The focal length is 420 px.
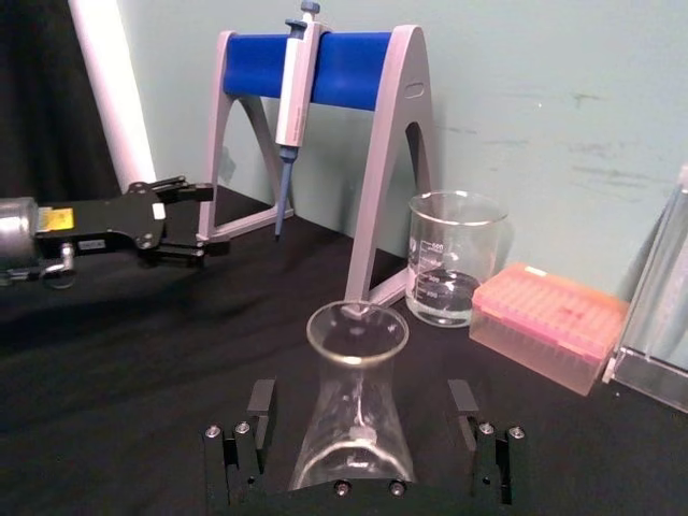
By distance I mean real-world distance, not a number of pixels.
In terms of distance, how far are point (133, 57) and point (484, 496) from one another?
1.090 m

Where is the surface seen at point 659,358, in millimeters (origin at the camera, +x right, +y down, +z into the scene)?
(289, 91, 380)

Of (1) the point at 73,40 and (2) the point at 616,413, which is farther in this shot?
(1) the point at 73,40

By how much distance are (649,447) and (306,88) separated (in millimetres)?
416

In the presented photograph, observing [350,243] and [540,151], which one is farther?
[350,243]

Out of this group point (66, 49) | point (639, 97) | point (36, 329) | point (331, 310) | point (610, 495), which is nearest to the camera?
point (331, 310)

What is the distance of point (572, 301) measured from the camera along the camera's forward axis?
377 millimetres

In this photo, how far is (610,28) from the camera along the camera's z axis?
330mm

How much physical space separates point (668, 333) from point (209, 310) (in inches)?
17.32

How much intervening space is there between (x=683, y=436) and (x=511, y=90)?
31.7 centimetres

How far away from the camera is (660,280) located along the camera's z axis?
14.08 inches

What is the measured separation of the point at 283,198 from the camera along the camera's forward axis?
46.2cm

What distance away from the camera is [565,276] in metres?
0.420

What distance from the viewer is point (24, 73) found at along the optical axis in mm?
835

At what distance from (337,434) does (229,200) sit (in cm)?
63.1

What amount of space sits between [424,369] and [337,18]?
421 millimetres

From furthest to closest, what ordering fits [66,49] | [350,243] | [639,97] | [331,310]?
[66,49], [350,243], [639,97], [331,310]

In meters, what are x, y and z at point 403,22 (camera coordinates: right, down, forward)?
(0.067, -0.254, 0.452)

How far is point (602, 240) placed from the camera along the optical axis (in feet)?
1.263

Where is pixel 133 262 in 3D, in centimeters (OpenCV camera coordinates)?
(-27.1, 0.6, 55.0)

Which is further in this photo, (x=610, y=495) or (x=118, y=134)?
(x=118, y=134)

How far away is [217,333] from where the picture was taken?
1.380 ft

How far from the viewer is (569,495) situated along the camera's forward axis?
27.1 centimetres
